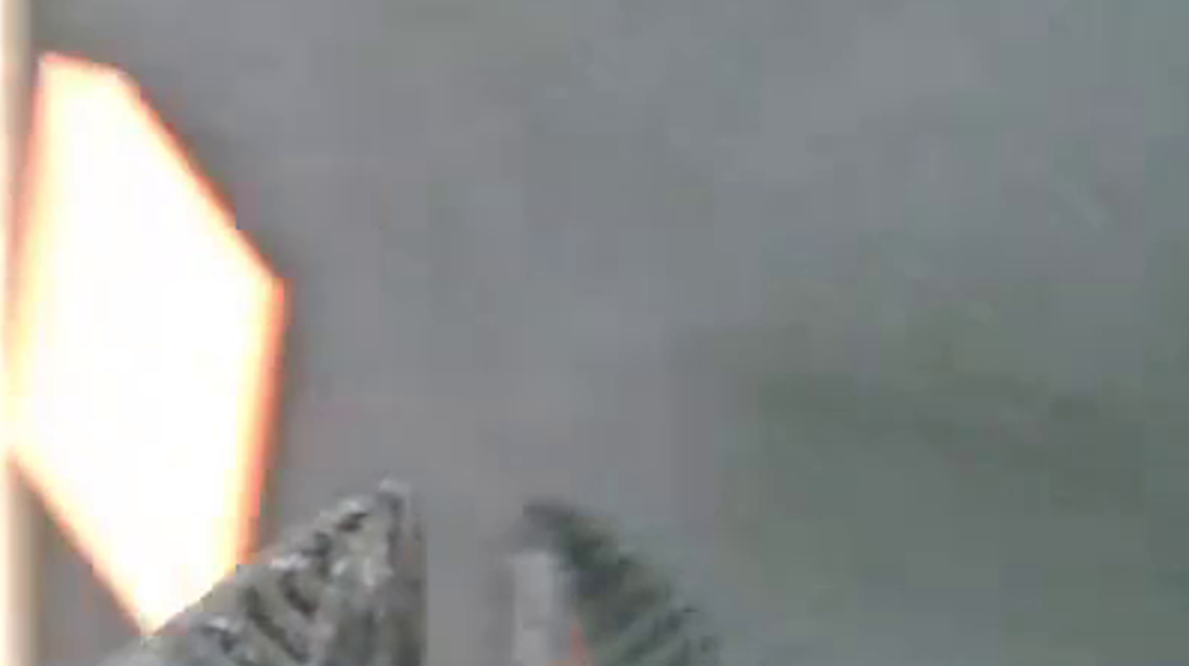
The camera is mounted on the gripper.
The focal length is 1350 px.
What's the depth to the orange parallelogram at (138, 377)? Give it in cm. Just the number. 17.9
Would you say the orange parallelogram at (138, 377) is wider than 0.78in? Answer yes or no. yes
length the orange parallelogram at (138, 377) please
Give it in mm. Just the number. 64
